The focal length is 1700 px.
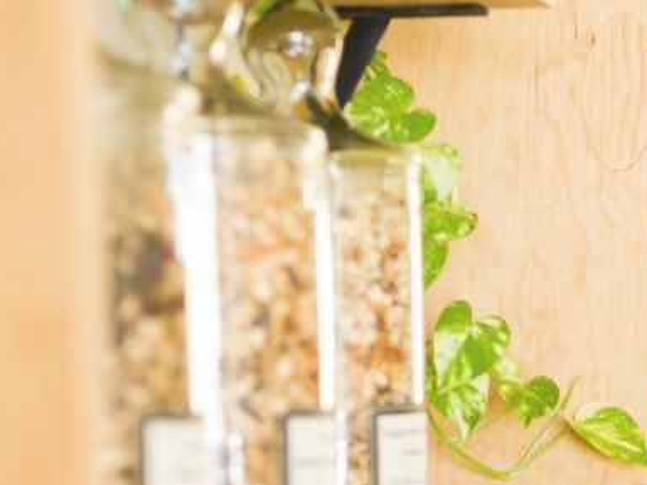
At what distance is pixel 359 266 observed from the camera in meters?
1.09

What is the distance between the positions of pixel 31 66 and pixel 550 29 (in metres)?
0.99

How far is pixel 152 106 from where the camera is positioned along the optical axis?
85 centimetres

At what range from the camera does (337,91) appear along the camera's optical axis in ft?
4.48

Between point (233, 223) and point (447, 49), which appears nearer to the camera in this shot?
point (233, 223)

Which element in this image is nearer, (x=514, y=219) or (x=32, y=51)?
(x=32, y=51)

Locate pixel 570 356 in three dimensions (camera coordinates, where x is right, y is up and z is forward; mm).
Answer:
(220, -102, 1533)

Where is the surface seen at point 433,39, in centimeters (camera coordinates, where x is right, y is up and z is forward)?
(10, 18, 156)

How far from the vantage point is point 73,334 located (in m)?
0.60

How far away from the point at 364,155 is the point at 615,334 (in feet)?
1.67

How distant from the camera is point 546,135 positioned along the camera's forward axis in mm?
1539

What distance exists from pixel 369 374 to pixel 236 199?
0.21 m

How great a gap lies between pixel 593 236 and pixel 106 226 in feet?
2.63

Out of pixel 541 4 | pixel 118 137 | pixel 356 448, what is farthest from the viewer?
pixel 541 4

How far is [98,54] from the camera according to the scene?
0.83 m

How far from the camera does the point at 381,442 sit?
1080 mm

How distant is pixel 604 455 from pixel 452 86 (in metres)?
0.36

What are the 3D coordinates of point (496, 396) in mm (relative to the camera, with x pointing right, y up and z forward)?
(154, -138, 1527)

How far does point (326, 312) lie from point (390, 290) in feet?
0.42

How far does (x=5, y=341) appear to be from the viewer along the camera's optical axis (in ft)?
2.01

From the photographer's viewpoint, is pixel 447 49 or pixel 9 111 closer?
pixel 9 111

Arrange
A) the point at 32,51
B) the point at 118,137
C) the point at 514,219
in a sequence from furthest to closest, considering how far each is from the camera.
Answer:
the point at 514,219
the point at 118,137
the point at 32,51

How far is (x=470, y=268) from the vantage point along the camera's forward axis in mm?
1548
